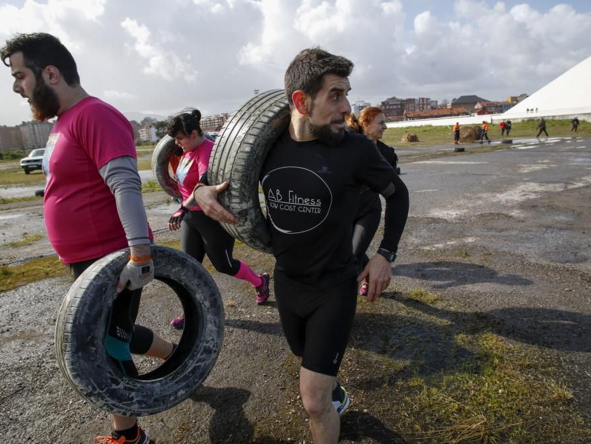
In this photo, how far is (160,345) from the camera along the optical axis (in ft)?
9.25

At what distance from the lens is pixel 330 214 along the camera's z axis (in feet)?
6.95

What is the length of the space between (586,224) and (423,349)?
192 inches

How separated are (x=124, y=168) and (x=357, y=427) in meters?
2.01

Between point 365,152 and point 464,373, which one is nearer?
point 365,152

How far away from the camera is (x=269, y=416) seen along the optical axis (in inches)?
103

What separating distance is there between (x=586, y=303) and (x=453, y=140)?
3002 cm

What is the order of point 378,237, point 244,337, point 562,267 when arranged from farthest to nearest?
point 378,237 > point 562,267 > point 244,337

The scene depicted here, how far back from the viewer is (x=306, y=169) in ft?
6.92

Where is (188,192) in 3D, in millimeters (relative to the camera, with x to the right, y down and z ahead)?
(-1017, -284, 3847)

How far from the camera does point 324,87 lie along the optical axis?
2.03m

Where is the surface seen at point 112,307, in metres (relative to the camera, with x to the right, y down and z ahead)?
(-0.98, 0.45, 2.15)

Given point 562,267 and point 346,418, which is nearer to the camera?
point 346,418

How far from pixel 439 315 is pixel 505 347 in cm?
68

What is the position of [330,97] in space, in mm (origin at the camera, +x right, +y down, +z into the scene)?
(174, -627, 2048)

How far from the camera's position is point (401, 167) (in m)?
15.7

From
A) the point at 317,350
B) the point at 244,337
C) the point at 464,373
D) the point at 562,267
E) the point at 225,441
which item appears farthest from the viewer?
the point at 562,267

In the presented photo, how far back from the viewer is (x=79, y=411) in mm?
2794

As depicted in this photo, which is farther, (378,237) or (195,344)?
(378,237)

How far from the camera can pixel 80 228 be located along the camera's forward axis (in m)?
2.22

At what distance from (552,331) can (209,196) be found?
9.91 feet

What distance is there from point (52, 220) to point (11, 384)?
5.84ft

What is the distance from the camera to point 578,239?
18.8ft
